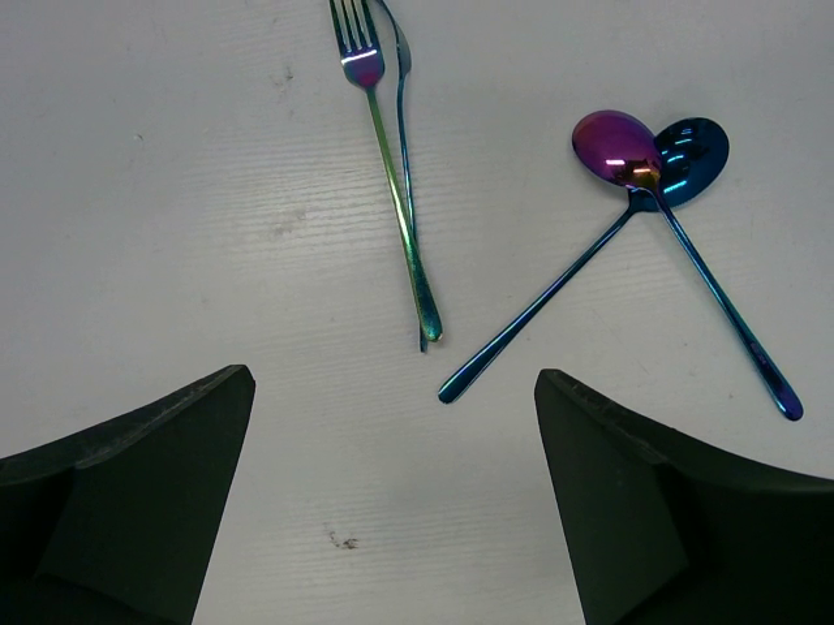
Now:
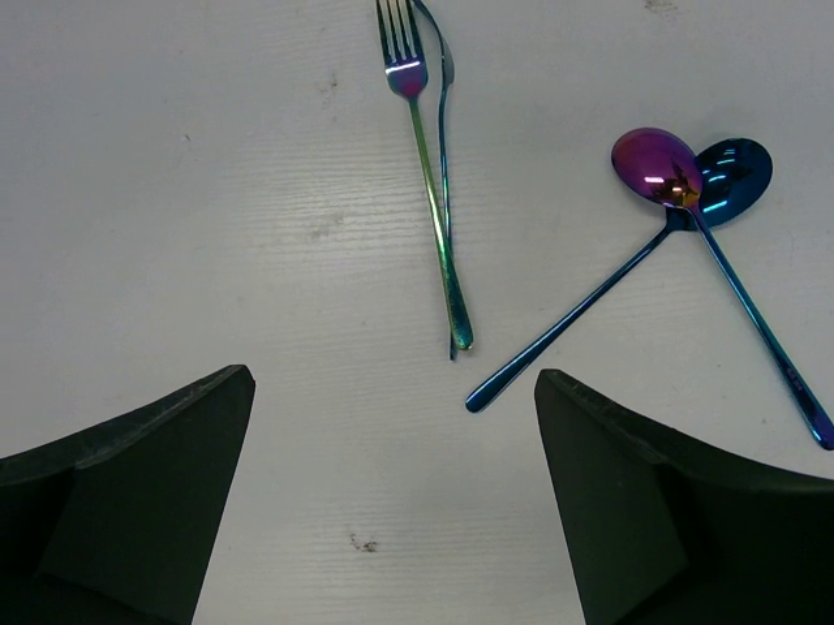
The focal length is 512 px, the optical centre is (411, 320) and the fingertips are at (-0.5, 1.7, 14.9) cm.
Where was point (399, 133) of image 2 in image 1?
[358, 125]
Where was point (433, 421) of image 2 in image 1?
[407, 414]
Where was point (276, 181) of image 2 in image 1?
[235, 179]
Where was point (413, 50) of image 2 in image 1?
[368, 38]
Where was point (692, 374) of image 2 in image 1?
[660, 353]
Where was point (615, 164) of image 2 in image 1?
[576, 148]
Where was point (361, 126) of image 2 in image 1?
[319, 119]
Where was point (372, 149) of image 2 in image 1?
[331, 141]
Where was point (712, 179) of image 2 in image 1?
[671, 159]
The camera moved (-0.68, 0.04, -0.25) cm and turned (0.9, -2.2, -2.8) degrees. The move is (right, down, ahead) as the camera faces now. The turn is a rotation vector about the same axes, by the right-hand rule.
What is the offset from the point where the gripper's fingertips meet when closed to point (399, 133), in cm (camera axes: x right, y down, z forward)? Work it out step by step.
In image 1: (358, 125)
Lens distortion: small
Corrected for the turn = (358, 125) rotated by (-0.9, 2.2, 2.8) degrees = (387, 133)
Parallax in x = 387 − 399 = -12 px
Pixels from centre = 387 − 411 = -24 px
Depth = (focal length × move right − pixels from centre × move ahead) ÷ parallax = (512 × (-0.68) − (-24) × (-0.25)) ÷ (-12) = (-348.16 − 6) ÷ (-12) = -354.16 ÷ (-12) = 29.5 cm
Right of the camera = (x − centre x) × depth ÷ focal length = (399 − 411) × 29.5 ÷ 512 = -0.7 cm
Down from the camera = (y − centre y) × depth ÷ focal length = (133 − 320) × 29.5 ÷ 512 = -10.8 cm
From the fingertips = (right, down, depth) − fingertips = (-0.7, -10.8, 29.5) − (-0.5, 1.7, 14.9) = (-0.2, -12.5, 14.6) cm
Between the fingers? no
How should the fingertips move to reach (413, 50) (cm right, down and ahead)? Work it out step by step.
In image 1: (368, 38)
Lens distortion: small
Corrected for the turn = (368, 38) rotated by (-0.9, 2.2, 2.8) degrees = (401, 48)
Parallax in x = 401 − 413 = -12 px
Pixels from centre = 401 − 411 = -10 px
Depth = (focal length × move right − pixels from centre × move ahead) ÷ parallax = (512 × (-0.68) − (-10) × (-0.25)) ÷ (-12) = (-348.16 − 2.5) ÷ (-12) = -350.66 ÷ (-12) = 29.2 cm
Right of the camera ≈ 0.1 cm
Down from the camera ≈ -15.6 cm
From the fingertips = (right, down, depth) − fingertips = (0.1, -15.6, 29.2) − (-0.5, 1.7, 14.9) = (0.6, -17.3, 14.3) cm
Between the fingers? no
